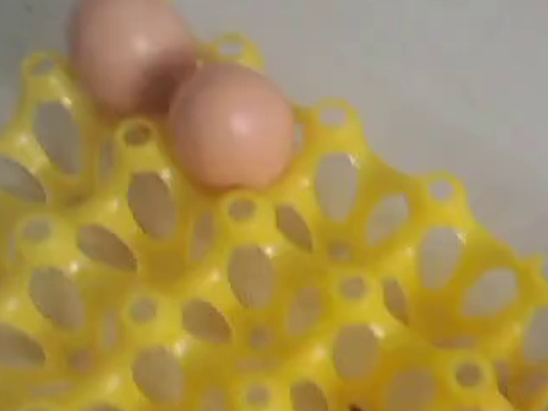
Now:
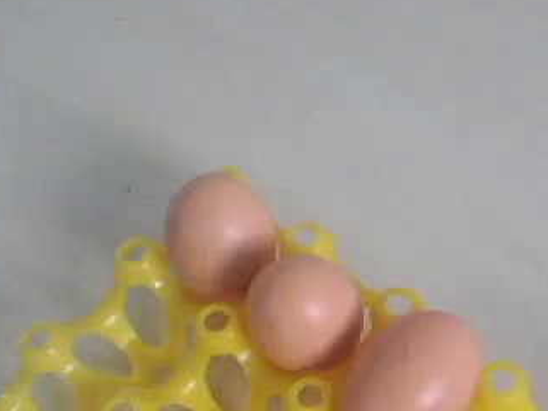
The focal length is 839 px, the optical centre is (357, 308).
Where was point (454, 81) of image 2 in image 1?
out of view
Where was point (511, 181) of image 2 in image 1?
[447, 6]
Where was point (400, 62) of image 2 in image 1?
out of view
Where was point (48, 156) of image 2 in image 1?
out of view
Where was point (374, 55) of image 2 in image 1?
out of view
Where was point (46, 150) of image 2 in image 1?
out of view
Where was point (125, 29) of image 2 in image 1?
out of view
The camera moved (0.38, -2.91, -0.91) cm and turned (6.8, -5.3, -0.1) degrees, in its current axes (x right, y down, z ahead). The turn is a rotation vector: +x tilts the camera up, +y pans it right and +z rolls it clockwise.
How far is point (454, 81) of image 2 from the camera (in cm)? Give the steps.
In image 1: out of view, so can't triangulate
Estimated depth ≈ 41.5 cm
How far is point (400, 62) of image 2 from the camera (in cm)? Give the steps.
In image 1: out of view, so can't triangulate
Estimated depth ≈ 42.3 cm
